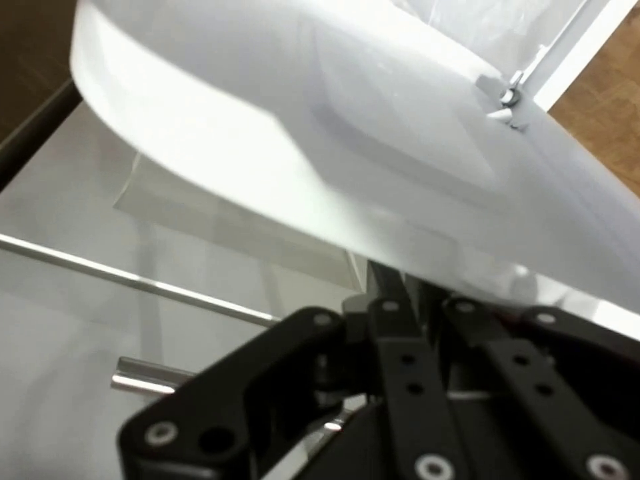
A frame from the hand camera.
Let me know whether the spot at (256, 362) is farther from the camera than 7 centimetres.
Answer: Yes.
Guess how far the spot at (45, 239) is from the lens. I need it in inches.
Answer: Approx. 10.3 inches.
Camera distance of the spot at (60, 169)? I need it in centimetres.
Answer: Approx. 31.7 centimetres.
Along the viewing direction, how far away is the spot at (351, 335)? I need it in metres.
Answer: Approx. 0.124 metres.
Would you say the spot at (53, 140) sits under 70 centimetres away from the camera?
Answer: Yes.
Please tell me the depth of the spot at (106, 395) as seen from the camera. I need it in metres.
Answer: Approx. 0.210 metres.
